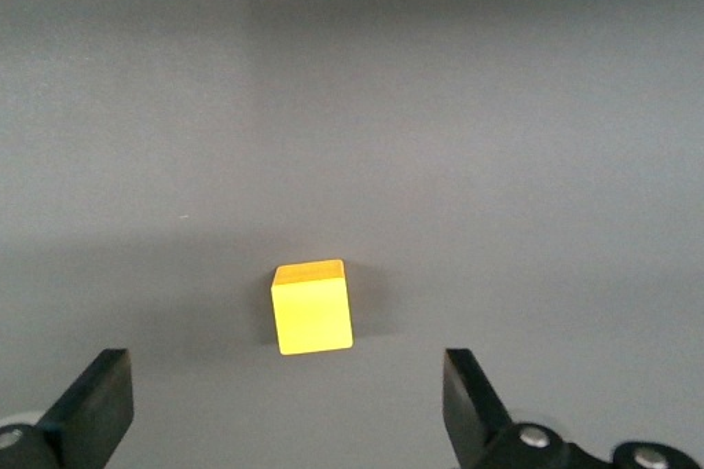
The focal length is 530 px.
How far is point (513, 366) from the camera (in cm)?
41.3
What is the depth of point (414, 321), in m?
0.41
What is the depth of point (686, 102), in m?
0.39
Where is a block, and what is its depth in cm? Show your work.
Pixel: (311, 307)
Opposite edges: (306, 263), (317, 352)
Apparent span = √((317 - 306)² + (352 - 263)²) = 90 px
Real span ≈ 6.3 cm
Distance from the camera = focal length × real span / apparent span = 530 × 6.3 / 90 = 37.1 cm
